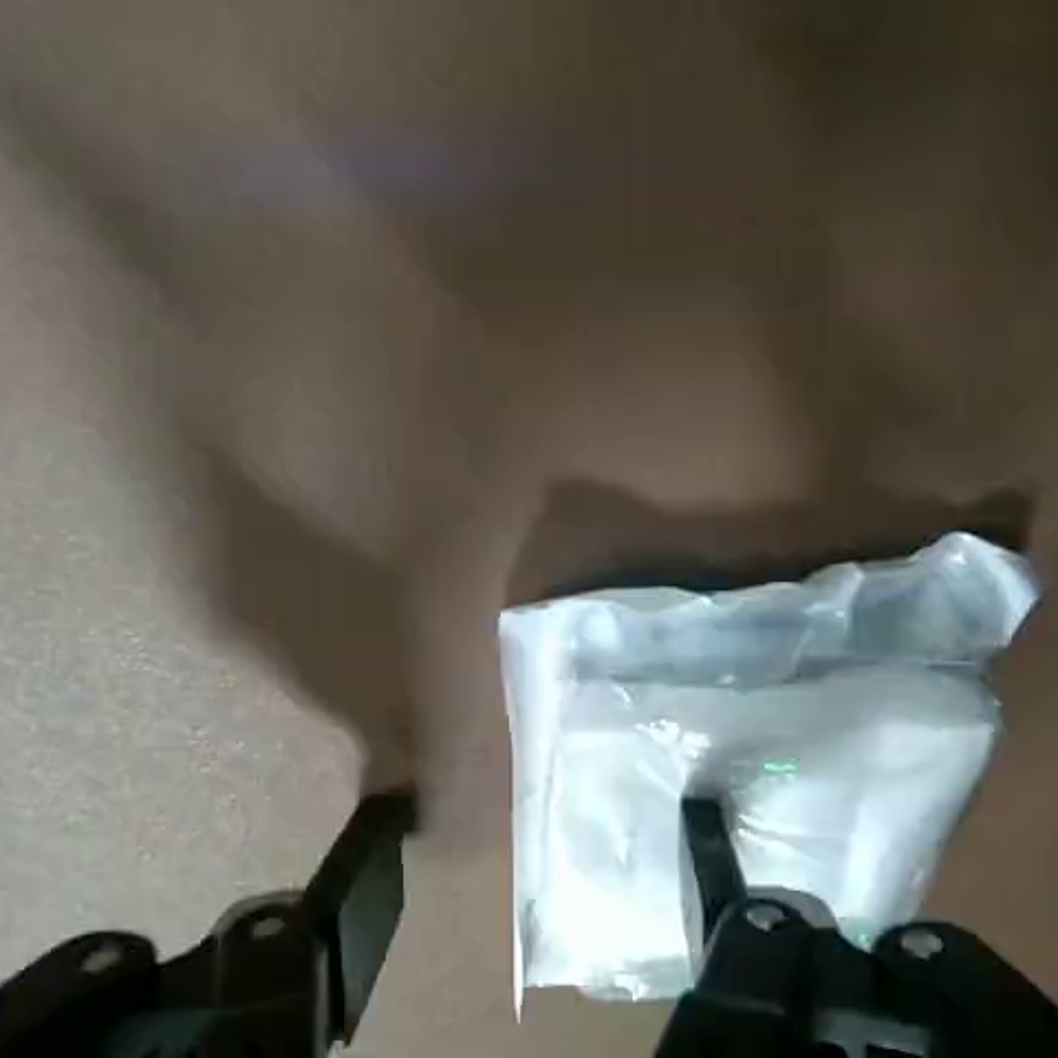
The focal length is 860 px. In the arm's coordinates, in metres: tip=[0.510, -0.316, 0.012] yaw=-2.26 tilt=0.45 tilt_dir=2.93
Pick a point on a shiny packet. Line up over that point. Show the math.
Shiny packet: at (810, 774)
Where the gripper would land: (544, 831)
Error right in the picture ~ 0.044 m
Error up in the picture ~ 0.017 m
Picture right, in the arm's axes = (cos(yaw), sin(yaw)) = (cos(-2.26), sin(-2.26)) = (-0.636, -0.772)
Picture up, in the arm's axes = (-sin(yaw), cos(yaw)) = (0.772, -0.636)
Move = error right * picture right + error up * picture up = 0.044 * (-0.636, -0.772) + 0.017 * (0.772, -0.636) = (-0.015, -0.045) m
New position = tip + move = (0.510, -0.316) + (-0.015, -0.045) = (0.495, -0.361) m
Length of the move = sqrt((-0.015)**2 + (-0.045)**2) = 0.047 m
Lined up before the move (within 0.02 m)? 0.047 >= 0.02, so no
